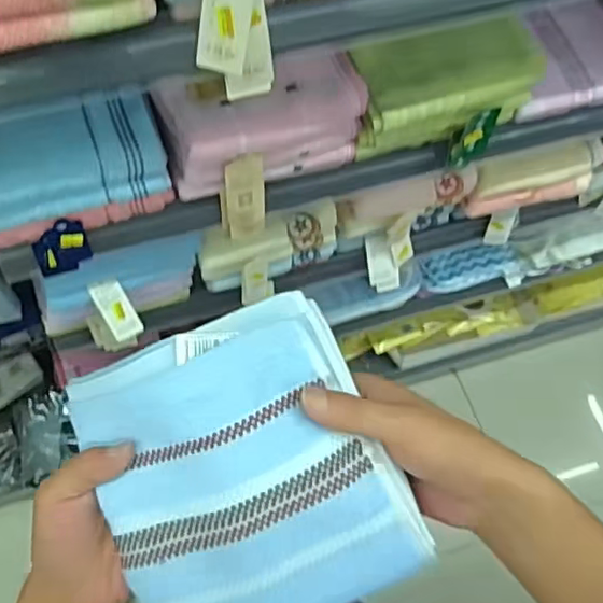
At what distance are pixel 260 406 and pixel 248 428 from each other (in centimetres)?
1.3

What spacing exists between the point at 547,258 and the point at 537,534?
0.99 metres

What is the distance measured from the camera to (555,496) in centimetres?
38.3

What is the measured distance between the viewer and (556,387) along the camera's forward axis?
226.6 centimetres

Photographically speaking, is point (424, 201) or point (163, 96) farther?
point (424, 201)

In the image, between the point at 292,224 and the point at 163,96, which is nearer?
the point at 163,96

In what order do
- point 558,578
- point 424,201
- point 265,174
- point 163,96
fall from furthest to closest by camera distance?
point 424,201
point 265,174
point 163,96
point 558,578

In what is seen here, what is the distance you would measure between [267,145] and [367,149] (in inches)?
5.24

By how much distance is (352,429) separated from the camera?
1.194 ft

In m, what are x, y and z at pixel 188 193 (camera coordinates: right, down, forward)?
(-0.117, -0.112, 0.643)

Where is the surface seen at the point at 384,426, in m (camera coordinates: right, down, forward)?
(0.043, 0.066, 0.366)

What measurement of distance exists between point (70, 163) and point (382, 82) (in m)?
0.32

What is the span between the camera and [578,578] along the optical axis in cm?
38.6

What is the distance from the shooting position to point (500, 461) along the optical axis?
0.38 meters

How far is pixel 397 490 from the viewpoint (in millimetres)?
379

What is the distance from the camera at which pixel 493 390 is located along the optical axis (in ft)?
7.84

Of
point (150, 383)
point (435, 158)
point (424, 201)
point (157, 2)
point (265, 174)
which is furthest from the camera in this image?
point (424, 201)

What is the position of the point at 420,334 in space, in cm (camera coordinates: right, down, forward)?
(26.2, 6.7, 153.2)

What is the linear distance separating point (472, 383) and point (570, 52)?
176.5 centimetres

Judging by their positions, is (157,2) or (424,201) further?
(424,201)

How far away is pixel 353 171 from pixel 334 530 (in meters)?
0.47

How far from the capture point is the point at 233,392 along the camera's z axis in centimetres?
35.2

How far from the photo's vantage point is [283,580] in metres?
0.37
